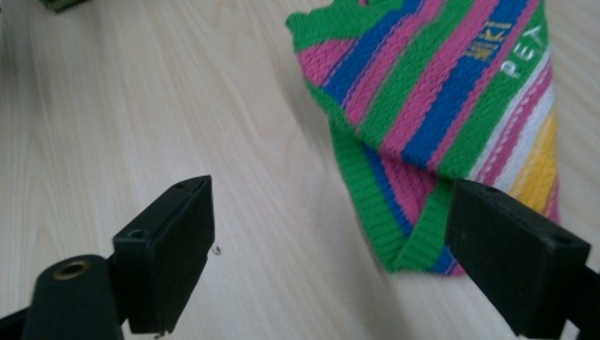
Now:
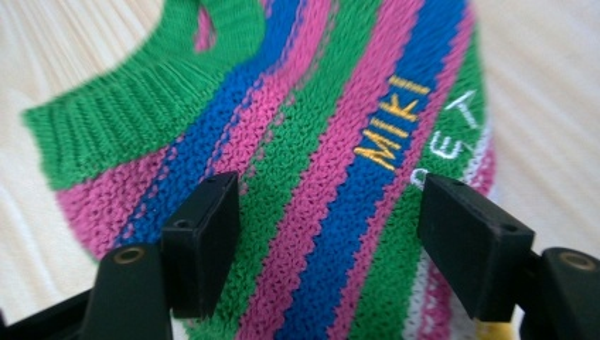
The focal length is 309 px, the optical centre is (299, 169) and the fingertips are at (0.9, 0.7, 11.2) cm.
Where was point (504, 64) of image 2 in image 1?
[563, 32]
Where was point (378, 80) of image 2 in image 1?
[477, 23]
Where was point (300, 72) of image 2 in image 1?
[429, 16]
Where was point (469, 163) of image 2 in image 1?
[539, 62]
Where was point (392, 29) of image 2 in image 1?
[487, 1]
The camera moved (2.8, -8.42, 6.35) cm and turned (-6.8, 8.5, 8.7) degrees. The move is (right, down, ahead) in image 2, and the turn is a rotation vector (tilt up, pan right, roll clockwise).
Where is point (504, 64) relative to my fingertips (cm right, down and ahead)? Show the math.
Same point in image 1: (563, 32)
Lens distortion: small
With the camera's turn undone = (563, 32) rotated by (6.8, -8.5, -8.7) degrees = (482, -32)
Shift in y = -32 - 64 = -96 px
Pixels from centre = -32 - 169 = -201 px
Depth = (focal length * move down - pixels from centre * move ahead) / shift = (309 * (-8.42) - (-201) * 6.35) / (-96) = (-2601.78 - (-1276.35)) / (-96) = -1325.43 / (-96) = 13.8 cm
Right of the camera ~ 9.3 cm
Down from the camera ~ -4.8 cm
Offset = (right, down, depth) - fingertips = (9.3, -4.8, 13.8) - (0.9, 0.7, 11.2) = (8.4, -5.5, 2.6) cm
Between the fingers? no
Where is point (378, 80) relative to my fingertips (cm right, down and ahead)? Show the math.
Same point in image 1: (477, 23)
Lens distortion: small
With the camera's turn undone = (477, 23) rotated by (6.8, -8.5, -8.7) degrees = (404, -35)
Shift in y = -35 - 80 = -115 px
Pixels from centre = -35 - 169 = -204 px
Depth = (focal length * move down - pixels from centre * move ahead) / shift = (309 * (-8.42) - (-204) * 6.35) / (-115) = (-2601.78 - (-1295.4)) / (-115) = -1306.38 / (-115) = 11.4 cm
Right of the camera = (x - centre x) * depth / focal length = (378 - 299) * 11.4 / 309 = 2.9 cm
Down from the camera = (y - centre y) * depth / focal length = (80 - 169) * 11.4 / 309 = -3.3 cm
Offset = (right, down, depth) - fingertips = (2.9, -3.3, 11.4) - (0.9, 0.7, 11.2) = (2.0, -4.0, 0.2) cm
Between the fingers? no
